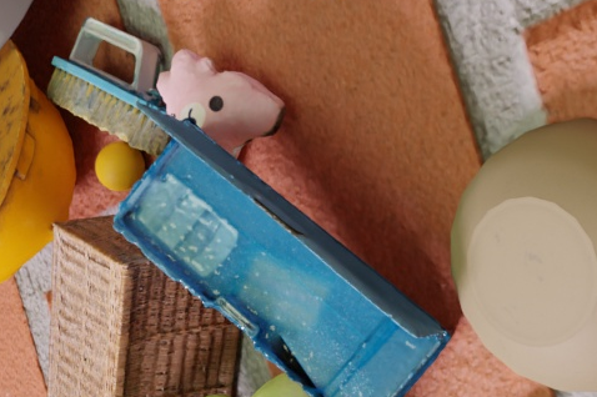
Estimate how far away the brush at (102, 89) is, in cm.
89.3
